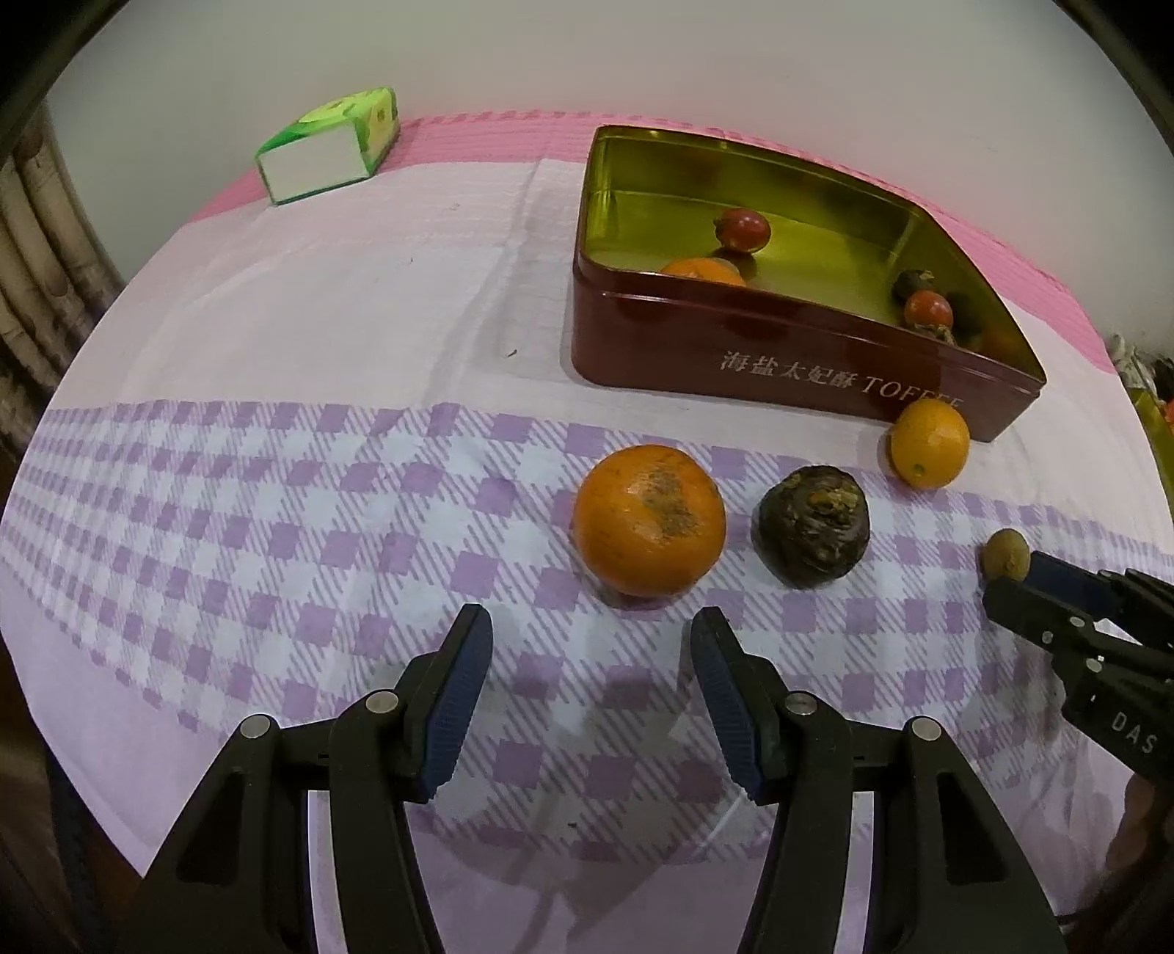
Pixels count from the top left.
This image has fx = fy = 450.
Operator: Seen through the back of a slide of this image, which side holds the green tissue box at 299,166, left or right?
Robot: right
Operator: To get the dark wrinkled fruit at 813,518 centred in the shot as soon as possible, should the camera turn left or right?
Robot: right
